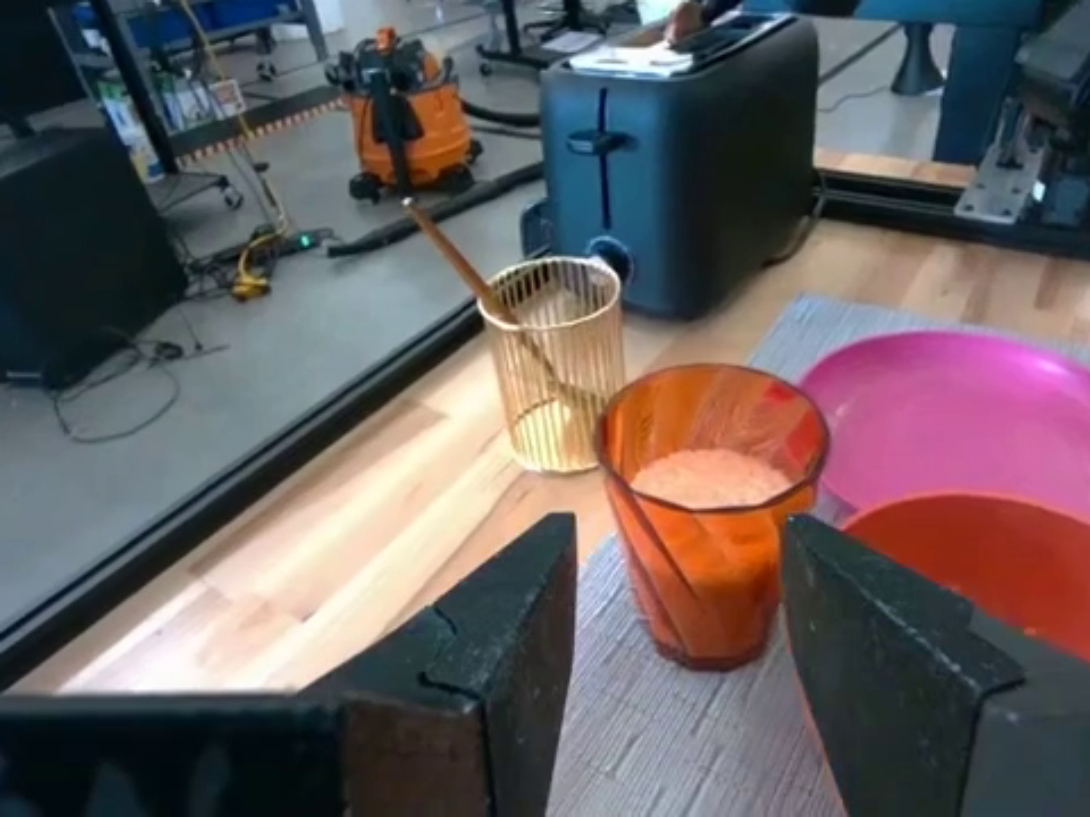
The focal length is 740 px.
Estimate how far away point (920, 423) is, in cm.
43.7
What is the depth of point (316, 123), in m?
4.348
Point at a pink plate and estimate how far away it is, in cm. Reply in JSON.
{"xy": [966, 411], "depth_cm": 44.1}
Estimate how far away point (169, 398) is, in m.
2.140
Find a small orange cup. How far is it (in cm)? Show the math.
Pixel: (693, 407)
Endpoints: (650, 627), (738, 369)
Apparent span = √((738 − 650)² + (627 − 369)²) = 273 px
Real span ≈ 11.5 cm
Distance = focal length × real span / apparent span = 740 × 11.5 / 273 = 31.2 cm
